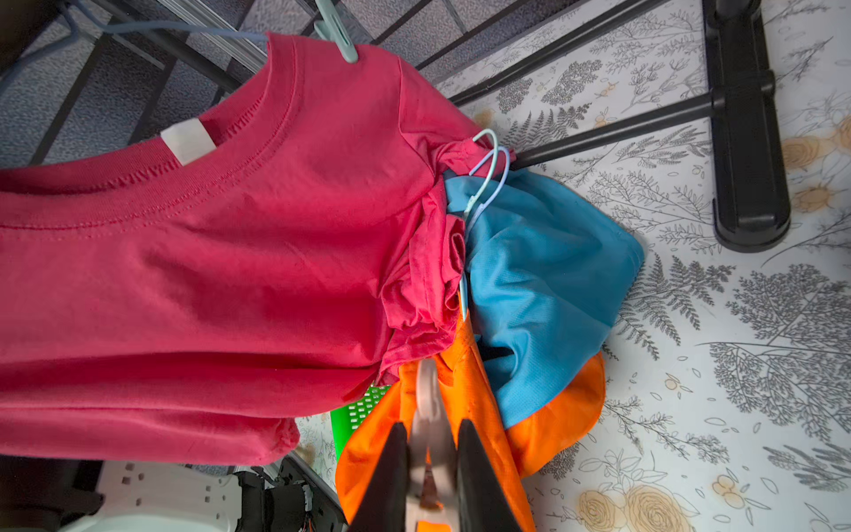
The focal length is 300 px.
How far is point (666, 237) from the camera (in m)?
0.275
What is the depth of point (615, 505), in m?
0.243
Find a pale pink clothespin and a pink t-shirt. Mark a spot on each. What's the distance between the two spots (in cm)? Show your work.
Pale pink clothespin: pixel (427, 400), depth ~ 9.0 cm
Pink t-shirt: pixel (220, 257), depth ~ 24.6 cm
Gap across the image ~ 17.8 cm
Depth gap = 24.6 - 9.0 = 15.6 cm
Total distance = sqrt(gap across the image**2 + depth gap**2) = sqrt(17.8**2 + 15.6**2) = 23.7 cm
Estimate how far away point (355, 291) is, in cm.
31.1
